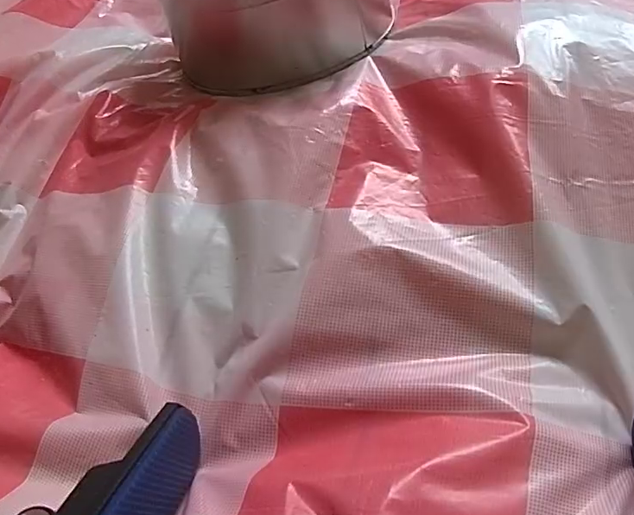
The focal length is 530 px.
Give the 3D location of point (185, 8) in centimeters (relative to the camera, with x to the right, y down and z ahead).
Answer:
(-5.2, -9.1, 17.9)

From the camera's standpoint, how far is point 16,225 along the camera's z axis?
6.42 inches

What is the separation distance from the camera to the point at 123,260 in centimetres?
14.4

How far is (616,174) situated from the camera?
0.128 metres

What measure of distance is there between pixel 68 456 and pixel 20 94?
160 millimetres

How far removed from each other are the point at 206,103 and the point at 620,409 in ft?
0.542

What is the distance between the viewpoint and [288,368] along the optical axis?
4.69 inches

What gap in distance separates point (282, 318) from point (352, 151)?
0.056 meters

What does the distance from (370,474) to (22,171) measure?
0.163 metres

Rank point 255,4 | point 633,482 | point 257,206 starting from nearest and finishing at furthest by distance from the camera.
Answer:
point 633,482 < point 257,206 < point 255,4

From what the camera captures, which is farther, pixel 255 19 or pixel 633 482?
pixel 255 19

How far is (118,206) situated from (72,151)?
4.5 cm

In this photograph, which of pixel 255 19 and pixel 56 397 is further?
pixel 255 19

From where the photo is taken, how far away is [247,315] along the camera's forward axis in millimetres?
129

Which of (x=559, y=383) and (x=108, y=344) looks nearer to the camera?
(x=559, y=383)

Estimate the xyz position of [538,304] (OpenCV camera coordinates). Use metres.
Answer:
(0.051, 0.011, 0.116)

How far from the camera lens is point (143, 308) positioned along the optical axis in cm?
13.5

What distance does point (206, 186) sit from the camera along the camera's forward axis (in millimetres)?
157

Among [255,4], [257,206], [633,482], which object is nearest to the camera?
[633,482]

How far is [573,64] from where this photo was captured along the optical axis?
0.501ft

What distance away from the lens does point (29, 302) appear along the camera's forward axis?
0.142 meters

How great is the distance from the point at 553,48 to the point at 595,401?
0.121 m

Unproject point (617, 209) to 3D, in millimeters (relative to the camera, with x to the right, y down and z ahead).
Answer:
(77, -13, 122)
